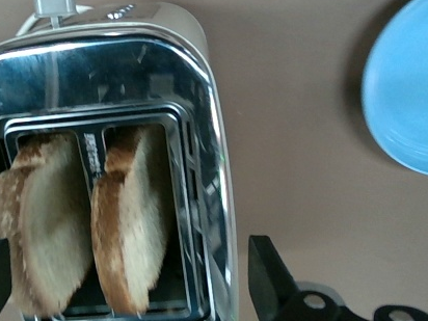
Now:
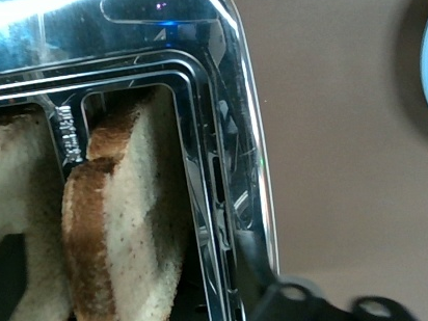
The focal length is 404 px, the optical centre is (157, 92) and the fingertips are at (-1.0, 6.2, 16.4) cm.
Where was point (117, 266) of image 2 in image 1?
[126, 243]
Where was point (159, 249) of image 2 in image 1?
[151, 232]
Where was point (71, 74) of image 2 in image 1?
[95, 112]
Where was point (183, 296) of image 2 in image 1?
[167, 268]
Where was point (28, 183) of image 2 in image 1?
[60, 184]
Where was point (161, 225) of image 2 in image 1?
[153, 215]
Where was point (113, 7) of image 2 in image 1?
[127, 72]
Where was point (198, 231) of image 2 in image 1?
[179, 219]
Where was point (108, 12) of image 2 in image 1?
[123, 75]
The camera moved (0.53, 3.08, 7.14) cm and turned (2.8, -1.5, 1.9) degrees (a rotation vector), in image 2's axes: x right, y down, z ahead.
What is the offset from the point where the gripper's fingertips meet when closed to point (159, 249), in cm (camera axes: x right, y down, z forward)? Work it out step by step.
Match in image 1: (151, 232)
Lens distortion: small
Corrected for the turn = (151, 232) rotated by (-2.8, 1.5, -1.9) degrees = (167, 254)
Parallax in x = 167 - 159 = 8 px, too small to triangulate
Depth ≈ 17.0 cm
Right of the camera = (x - centre x) * depth / focal length = (159 - 157) * 17.0 / 404 = 0.1 cm
Down from the camera = (y - centre y) * depth / focal length = (249 - 92) * 17.0 / 404 = 6.6 cm
Offset = (right, down, depth) - fingertips = (0.1, 6.6, 17.0) - (-1.0, 6.2, 16.4) = (1.1, 0.4, 0.6) cm
Would the fingertips close on that exact spot? maybe
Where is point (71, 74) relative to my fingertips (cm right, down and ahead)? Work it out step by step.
Match in image 1: (95, 112)
Lens distortion: small
Corrected for the turn = (95, 112) rotated by (-2.8, 1.5, -1.9) degrees = (107, 134)
Parallax in y = 134 - 74 = 60 px
Pixels from centre = 134 - 92 = 42 px
Depth = (focal length * move down - pixels from centre * move ahead) / parallax = (404 * 3.08 - 42 * 7.14) / 60 = (1244.32 - 299.88) / 60 = 944.44 / 60 = 15.7 cm
Right of the camera = (x - centre x) * depth / focal length = (71 - 157) * 15.7 / 404 = -3.3 cm
Down from the camera = (y - centre y) * depth / focal length = (74 - 92) * 15.7 / 404 = -0.7 cm
Offset = (right, down, depth) - fingertips = (-3.3, -0.7, 15.7) - (-1.0, 6.2, 16.4) = (-2.3, -6.9, -0.7) cm
Would the fingertips close on that exact spot? no
